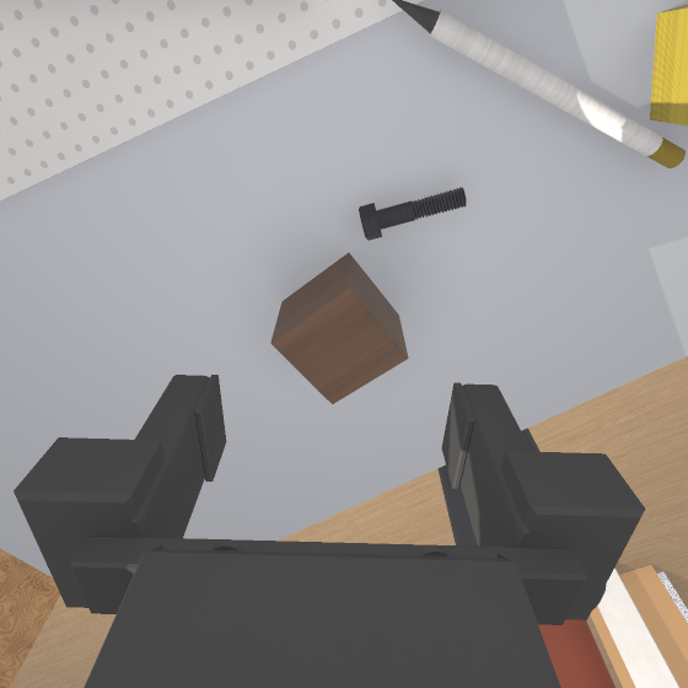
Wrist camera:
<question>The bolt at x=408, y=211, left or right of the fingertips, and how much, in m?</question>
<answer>0.027 meters right</answer>
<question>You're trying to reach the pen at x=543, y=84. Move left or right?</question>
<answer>right</answer>
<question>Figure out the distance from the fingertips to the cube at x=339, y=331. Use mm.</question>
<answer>~51 millimeters</answer>
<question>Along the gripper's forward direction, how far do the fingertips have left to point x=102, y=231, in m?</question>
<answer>~0.089 meters</answer>
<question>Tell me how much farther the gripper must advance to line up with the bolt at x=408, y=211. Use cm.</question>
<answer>~7.8 centimeters</answer>
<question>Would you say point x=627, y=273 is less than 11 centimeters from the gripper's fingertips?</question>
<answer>no</answer>
